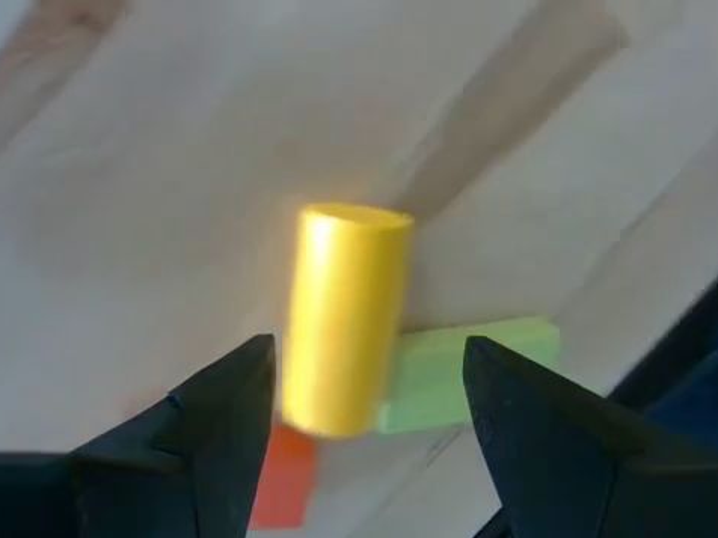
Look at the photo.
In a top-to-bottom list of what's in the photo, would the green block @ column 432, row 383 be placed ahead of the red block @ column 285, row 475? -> yes
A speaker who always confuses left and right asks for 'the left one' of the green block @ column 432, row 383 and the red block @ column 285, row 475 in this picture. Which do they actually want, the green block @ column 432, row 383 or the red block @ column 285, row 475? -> the green block
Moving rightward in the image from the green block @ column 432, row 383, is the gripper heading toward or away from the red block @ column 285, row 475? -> away from
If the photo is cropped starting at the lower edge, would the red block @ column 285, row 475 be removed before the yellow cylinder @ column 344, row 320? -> yes
